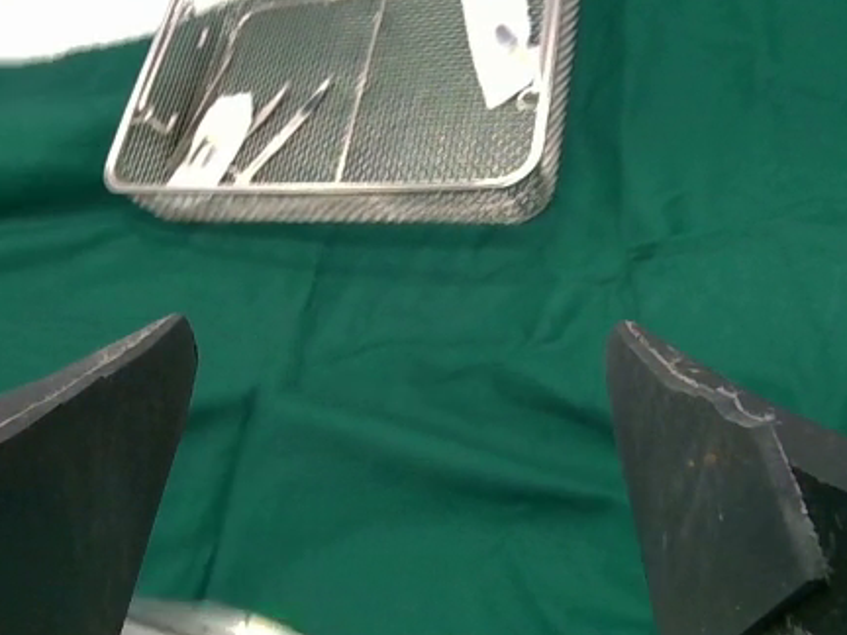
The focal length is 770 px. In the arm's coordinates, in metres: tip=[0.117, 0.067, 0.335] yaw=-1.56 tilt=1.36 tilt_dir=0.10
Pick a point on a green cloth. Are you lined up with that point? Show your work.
Green cloth: at (810, 167)
Going straight down, the gripper lands at: (641, 527)
Gap right in the picture: about 0.123 m
Gap up in the picture: about 0.201 m
Picture right, in the arm's axes = (cos(yaw), sin(yaw)) = (cos(-1.56), sin(-1.56)) = (0.011, -1.000)
Picture up, in the arm's axes = (-sin(yaw), cos(yaw)) = (1.000, 0.011)
Move = gap right * picture right + gap up * picture up = 0.123 * (0.011, -1.000) + 0.201 * (1.000, 0.011) = (0.202, -0.121) m
Target = tip + move = (0.117, 0.067) + (0.202, -0.121) = (0.319, -0.054) m
Length of the move = sqrt(0.202^2 + (-0.121)^2) = 0.235 m
Lined up (within 0.02 m)? 0.235 >= 0.02, so no
